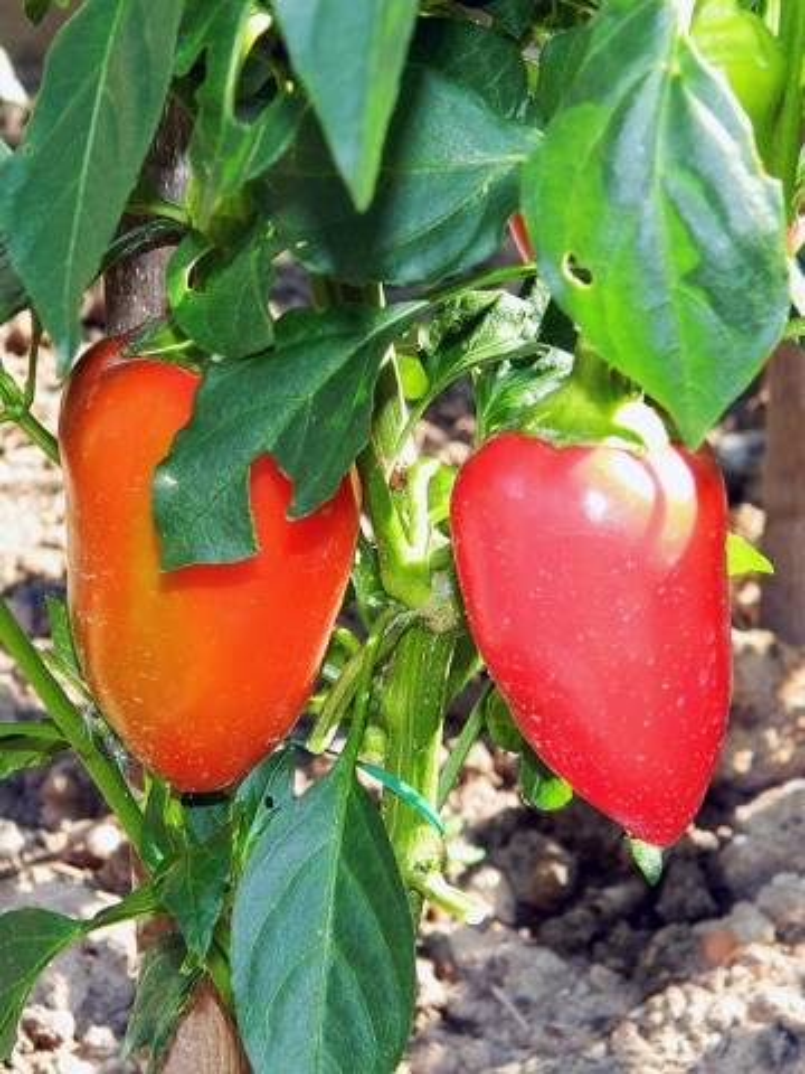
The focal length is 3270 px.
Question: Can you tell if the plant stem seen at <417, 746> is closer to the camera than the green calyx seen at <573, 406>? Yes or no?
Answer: No.

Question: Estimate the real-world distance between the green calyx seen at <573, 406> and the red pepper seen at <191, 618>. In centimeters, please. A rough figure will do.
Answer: 11

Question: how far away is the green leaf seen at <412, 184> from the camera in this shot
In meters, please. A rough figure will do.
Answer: 0.68

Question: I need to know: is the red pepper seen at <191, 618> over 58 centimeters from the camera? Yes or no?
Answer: Yes.

